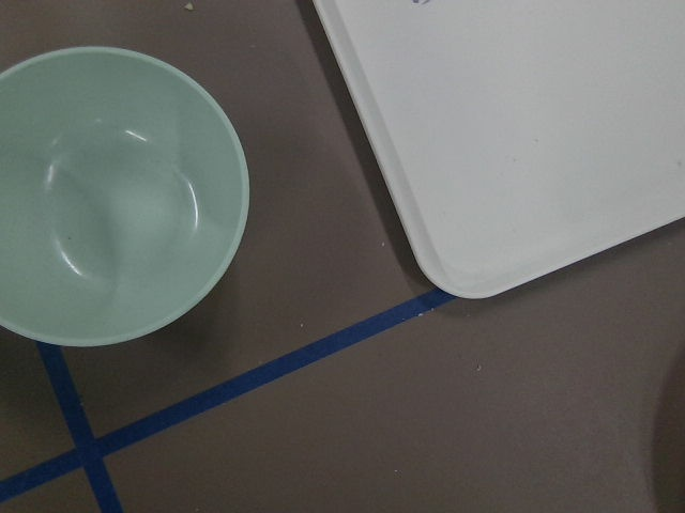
[request] Estimate depth: the pale green round bowl at pixel (108, 191).
[reply] Approx. 25.7 cm.
[request] Estimate depth: the point at (612, 383).
[reply] Approx. 29.1 cm.
[request] Estimate depth: the point at (480, 490).
[reply] Approx. 27.5 cm.
[request] Estimate depth: the point at (413, 95).
[reply] Approx. 29.6 cm.
